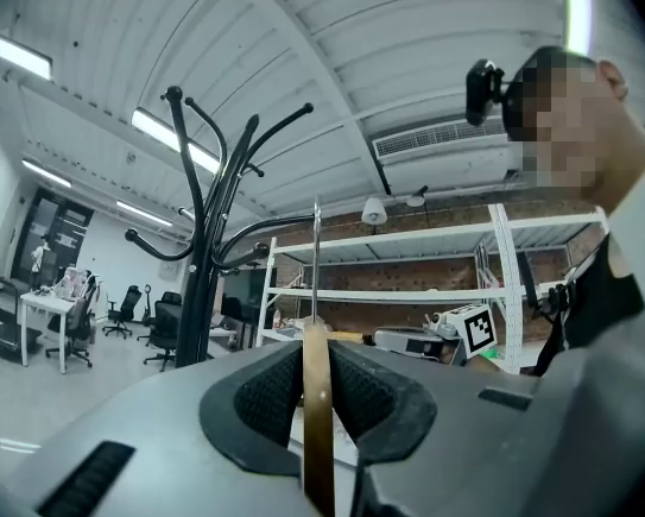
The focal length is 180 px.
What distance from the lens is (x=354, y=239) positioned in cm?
146.2

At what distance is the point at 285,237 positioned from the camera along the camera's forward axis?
9.532ft

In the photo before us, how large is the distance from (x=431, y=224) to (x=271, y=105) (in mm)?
1980

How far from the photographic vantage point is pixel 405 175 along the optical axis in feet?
5.295

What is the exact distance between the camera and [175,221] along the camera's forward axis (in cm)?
328.3

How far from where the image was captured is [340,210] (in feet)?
8.126

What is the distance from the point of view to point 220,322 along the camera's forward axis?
267.0 centimetres

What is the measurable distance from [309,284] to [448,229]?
166.7 centimetres

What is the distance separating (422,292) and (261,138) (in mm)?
1212

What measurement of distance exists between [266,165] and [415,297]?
85.35 inches

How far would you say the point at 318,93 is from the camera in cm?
116.9

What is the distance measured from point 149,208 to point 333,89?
4142 mm

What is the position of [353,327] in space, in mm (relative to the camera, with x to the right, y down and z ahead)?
(343, 753, 1893)

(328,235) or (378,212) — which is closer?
(378,212)

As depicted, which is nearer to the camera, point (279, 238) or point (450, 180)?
point (450, 180)

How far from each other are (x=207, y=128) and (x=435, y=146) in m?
2.222

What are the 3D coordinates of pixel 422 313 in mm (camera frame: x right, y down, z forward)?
(974, 529, 1611)

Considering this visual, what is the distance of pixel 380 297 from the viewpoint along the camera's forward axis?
121.5 cm

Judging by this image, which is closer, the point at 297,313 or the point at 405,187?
the point at 405,187

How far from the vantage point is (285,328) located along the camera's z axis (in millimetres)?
1678

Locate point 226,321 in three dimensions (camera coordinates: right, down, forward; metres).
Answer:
(-1.594, 1.067, 2.669)

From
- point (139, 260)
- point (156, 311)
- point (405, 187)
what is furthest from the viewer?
point (139, 260)

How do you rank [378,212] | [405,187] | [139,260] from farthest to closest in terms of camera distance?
[139,260], [405,187], [378,212]
